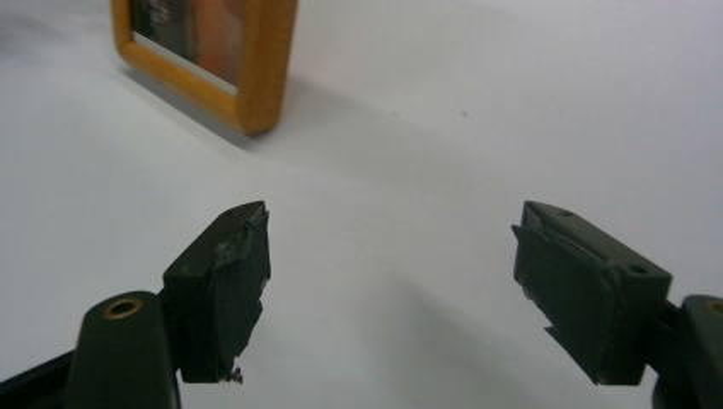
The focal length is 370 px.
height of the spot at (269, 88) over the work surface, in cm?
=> It's 2.2 cm up.
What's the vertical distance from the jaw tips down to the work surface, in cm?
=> The drop is 3.7 cm.
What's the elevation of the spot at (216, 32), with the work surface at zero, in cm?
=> Its height is 3.8 cm.
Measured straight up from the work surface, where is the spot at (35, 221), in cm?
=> Its height is 0.0 cm.
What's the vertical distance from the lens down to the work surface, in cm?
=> It's 13.2 cm up.
